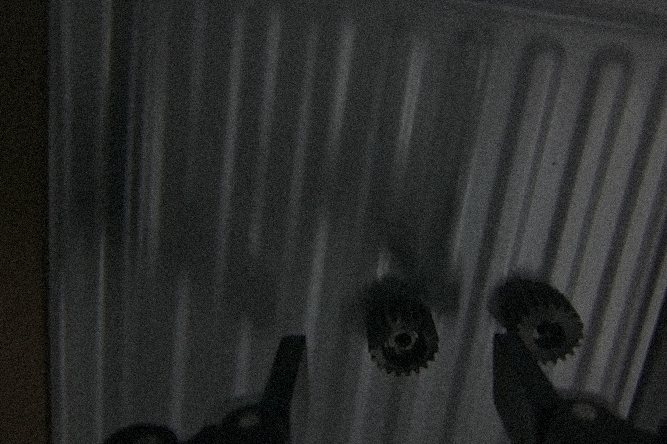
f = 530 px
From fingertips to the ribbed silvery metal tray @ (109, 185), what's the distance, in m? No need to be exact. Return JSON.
{"result_m": 0.10}

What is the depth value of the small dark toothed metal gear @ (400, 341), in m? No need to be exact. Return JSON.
{"result_m": 0.16}

